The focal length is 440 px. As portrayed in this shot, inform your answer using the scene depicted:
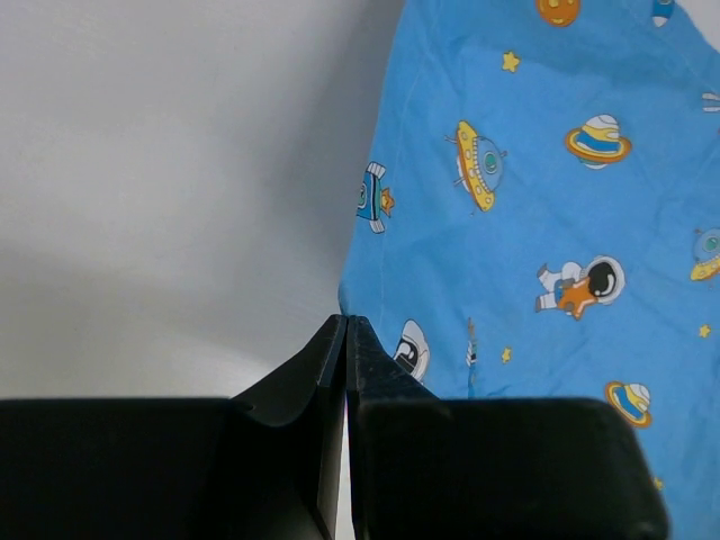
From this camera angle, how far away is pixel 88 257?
0.246m

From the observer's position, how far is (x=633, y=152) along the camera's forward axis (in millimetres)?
329

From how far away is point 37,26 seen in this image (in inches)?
8.80

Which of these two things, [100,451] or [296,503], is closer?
[100,451]

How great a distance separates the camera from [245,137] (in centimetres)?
25.5

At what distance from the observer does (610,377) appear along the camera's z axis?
36.1 centimetres

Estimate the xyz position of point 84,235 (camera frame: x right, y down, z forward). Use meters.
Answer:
(-0.155, -0.023, 0.244)

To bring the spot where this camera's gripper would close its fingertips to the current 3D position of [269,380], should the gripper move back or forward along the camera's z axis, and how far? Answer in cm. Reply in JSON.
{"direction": "back", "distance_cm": 6.0}

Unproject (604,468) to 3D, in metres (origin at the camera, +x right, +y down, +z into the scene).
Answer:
(0.017, 0.014, 0.031)

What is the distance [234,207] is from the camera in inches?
10.23

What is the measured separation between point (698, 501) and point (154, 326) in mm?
473

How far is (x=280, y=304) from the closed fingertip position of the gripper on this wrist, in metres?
0.134

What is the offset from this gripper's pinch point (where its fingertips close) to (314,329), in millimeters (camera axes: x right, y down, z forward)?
(-25, 18, 134)

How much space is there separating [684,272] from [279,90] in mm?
348

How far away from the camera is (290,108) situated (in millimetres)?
258

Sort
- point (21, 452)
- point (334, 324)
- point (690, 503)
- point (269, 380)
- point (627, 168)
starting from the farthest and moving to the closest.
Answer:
1. point (690, 503)
2. point (627, 168)
3. point (334, 324)
4. point (269, 380)
5. point (21, 452)

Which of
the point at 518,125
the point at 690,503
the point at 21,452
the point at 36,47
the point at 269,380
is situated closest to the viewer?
the point at 21,452

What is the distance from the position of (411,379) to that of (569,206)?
0.928 feet

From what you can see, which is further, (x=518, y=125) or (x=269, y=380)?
(x=518, y=125)

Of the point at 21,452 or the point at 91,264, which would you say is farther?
the point at 91,264

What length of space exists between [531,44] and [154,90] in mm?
241

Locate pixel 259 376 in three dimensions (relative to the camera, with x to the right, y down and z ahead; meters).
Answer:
(-0.066, 0.064, 0.280)

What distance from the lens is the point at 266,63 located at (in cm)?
25.1

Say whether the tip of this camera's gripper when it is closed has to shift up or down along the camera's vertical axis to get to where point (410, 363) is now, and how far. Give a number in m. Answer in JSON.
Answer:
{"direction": "down", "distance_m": 0.043}

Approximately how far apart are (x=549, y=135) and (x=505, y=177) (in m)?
0.044

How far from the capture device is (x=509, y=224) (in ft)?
1.028

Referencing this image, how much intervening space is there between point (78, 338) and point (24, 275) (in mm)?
44
